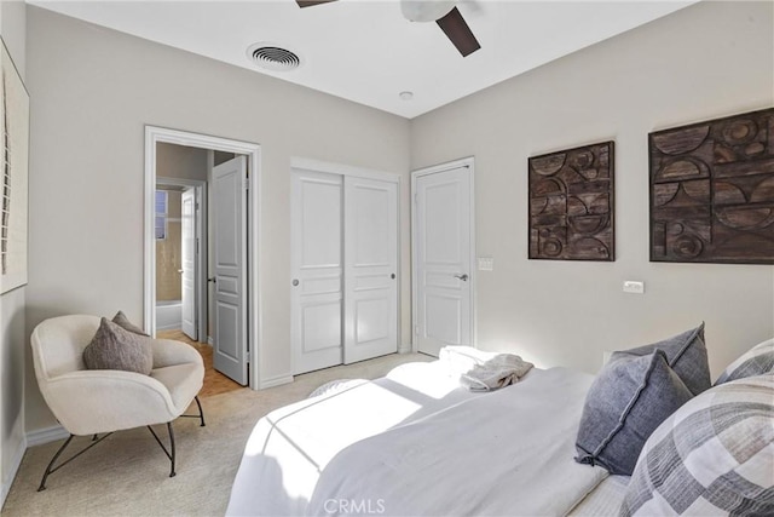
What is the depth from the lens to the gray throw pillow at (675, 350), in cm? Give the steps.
Opposite edges: (610, 357), (705, 326)
Actual span across the view ~ 34.1 cm
Apparent span = sqrt((705 - 610)**2 + (357 - 326)**2) = 100 px
Focal length ~ 380 px
Depth = focal length * actual span / apparent span = 380 * 34.1 / 100 = 129.6 cm
